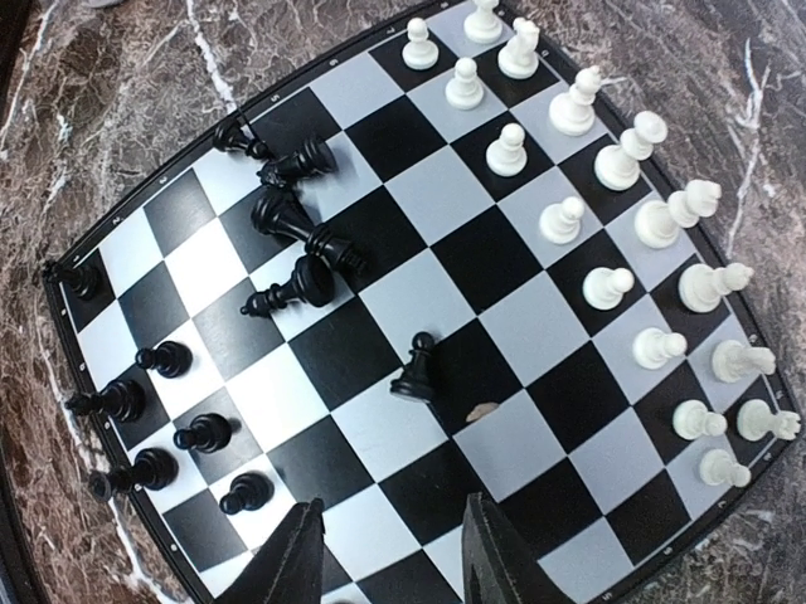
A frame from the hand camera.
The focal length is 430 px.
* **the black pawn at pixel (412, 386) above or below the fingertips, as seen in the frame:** above
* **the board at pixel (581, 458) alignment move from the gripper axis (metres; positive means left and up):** (-0.071, -0.028)
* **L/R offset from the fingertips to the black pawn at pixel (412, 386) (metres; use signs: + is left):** -0.006
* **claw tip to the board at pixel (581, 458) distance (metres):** 0.087
